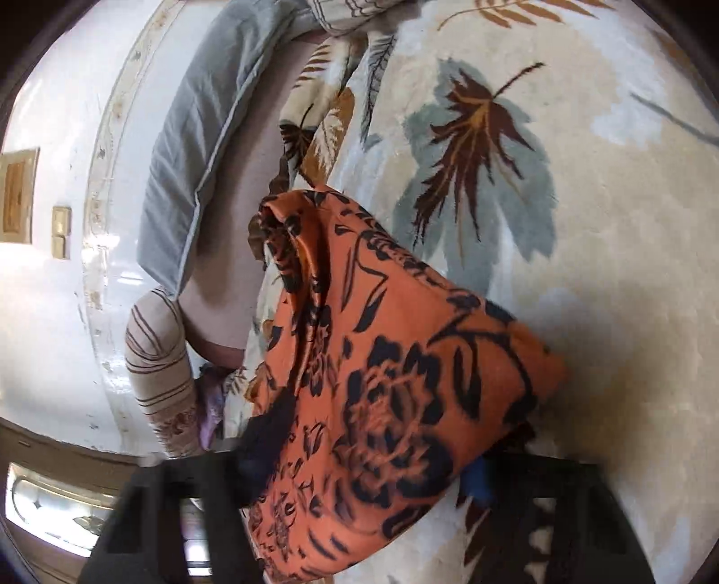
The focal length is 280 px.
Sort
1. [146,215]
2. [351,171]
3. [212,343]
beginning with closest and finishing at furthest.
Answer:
[351,171]
[146,215]
[212,343]

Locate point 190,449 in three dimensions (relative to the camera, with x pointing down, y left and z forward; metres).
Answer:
(0.337, 0.424, 0.516)

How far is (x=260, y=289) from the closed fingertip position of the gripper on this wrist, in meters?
0.380

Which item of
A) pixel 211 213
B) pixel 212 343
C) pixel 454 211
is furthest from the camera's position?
pixel 212 343

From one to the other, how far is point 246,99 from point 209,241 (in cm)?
23.9

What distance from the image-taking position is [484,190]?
0.108 metres

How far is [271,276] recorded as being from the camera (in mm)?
393

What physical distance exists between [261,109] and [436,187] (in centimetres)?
33.2

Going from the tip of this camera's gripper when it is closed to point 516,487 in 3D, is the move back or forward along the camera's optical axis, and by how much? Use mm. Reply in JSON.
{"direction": "back", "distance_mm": 75}

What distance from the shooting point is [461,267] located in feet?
0.387

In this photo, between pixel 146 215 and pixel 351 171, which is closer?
pixel 351 171

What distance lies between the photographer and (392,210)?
0.168 m

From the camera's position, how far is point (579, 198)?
2.70 inches

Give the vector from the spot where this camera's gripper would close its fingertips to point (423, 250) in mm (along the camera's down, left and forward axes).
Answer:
(-68, -29, 11)

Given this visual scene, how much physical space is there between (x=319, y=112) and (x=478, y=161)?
27.5 cm

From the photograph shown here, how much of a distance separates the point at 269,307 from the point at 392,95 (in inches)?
12.46

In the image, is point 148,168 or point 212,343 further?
point 212,343

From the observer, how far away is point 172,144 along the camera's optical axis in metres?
0.257

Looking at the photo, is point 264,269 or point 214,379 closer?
point 264,269

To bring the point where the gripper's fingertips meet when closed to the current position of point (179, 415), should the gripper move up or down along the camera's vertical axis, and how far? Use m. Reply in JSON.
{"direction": "down", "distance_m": 0.187}

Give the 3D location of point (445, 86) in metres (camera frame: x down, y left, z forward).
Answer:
(-0.144, -0.052, 0.128)

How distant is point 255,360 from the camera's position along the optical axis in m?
0.449

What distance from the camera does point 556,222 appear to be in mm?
78

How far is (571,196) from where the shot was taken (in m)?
0.072

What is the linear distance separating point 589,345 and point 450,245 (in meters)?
0.078

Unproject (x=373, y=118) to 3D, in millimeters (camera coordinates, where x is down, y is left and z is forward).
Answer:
(-172, -7, 204)

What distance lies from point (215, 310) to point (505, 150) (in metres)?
0.517
